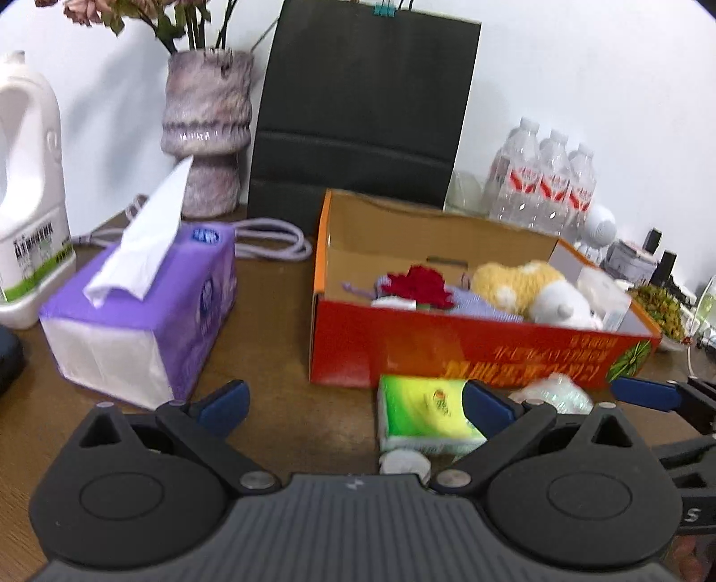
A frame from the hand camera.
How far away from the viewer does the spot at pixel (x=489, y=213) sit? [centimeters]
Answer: About 49.8 cm
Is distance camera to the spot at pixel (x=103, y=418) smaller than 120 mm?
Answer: Yes
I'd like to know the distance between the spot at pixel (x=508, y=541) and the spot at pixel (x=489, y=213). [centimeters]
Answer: About 52.7 cm
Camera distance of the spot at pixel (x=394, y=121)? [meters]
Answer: About 0.368 m
